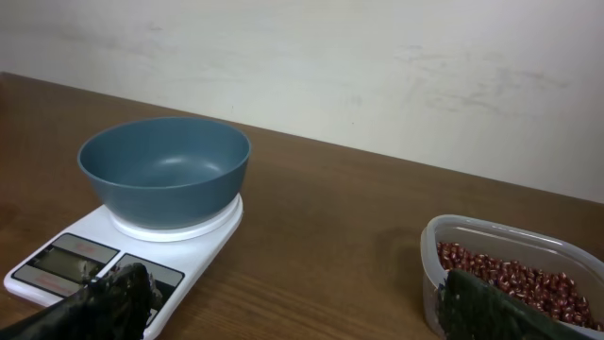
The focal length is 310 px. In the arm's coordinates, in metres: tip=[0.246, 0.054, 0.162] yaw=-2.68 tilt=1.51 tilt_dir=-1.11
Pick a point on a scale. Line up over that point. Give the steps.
Scale: pixel (101, 244)
Going straight down, the gripper lands: below the image
Offset right in the image ≈ -0.185 m
Offset up in the image ≈ 0.163 m
Image right, in the arm's axes = (cos(yaw), sin(yaw)) = (cos(-2.68), sin(-2.68)) = (-0.895, -0.445)
Image up, in the arm's axes = (-sin(yaw), cos(yaw)) = (0.445, -0.895)
Move = offset right * image right + offset up * image up = -0.185 * (-0.895, -0.445) + 0.163 * (0.445, -0.895) = (0.238, -0.064) m
Target = tip + move = (0.246, 0.054) + (0.238, -0.064) = (0.484, -0.010) m
Length of the move = sqrt(0.238^2 + (-0.064)^2) = 0.246 m
Lined up before moving (within 0.02 m)? 0.246 >= 0.02, so no
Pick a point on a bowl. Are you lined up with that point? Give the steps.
Bowl: pixel (162, 164)
Going straight down, the gripper lands: below the image
Offset right in the image ≈ -0.167 m
Offset up in the image ≈ 0.281 m
Image right, in the arm's axes = (cos(yaw), sin(yaw)) = (cos(-2.68), sin(-2.68)) = (-0.895, -0.445)
Image up, in the arm's axes = (-sin(yaw), cos(yaw)) = (0.445, -0.895)
Move = offset right * image right + offset up * image up = -0.167 * (-0.895, -0.445) + 0.281 * (0.445, -0.895) = (0.275, -0.177) m
Target = tip + move = (0.246, 0.054) + (0.275, -0.177) = (0.521, -0.123) m
Length of the move = sqrt(0.275^2 + (-0.177)^2) = 0.327 m
Lined up (within 0.02 m)? 0.327 >= 0.02, so no
